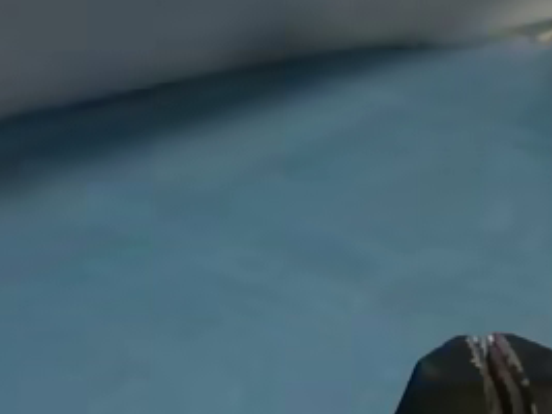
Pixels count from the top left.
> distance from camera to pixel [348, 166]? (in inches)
Roughly 20.6 in
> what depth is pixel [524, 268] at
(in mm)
Roughly 402 mm
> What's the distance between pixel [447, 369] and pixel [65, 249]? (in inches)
Roughly 13.9 in
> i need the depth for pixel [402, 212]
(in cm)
Roughly 46.1 cm
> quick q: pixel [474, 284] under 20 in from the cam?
Yep
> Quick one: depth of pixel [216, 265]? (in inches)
Roughly 15.8 in
